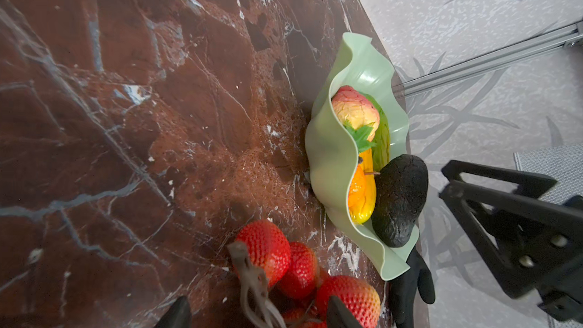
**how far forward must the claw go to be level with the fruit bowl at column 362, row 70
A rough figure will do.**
23 cm

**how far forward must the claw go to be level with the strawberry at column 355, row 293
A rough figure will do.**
4 cm

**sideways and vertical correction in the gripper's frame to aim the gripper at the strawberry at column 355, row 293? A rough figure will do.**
right 6 cm and down 4 cm

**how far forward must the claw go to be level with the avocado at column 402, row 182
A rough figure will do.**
15 cm

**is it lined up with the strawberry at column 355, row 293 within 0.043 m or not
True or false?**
false

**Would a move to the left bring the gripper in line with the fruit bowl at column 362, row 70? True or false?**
false

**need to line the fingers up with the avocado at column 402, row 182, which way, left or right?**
right

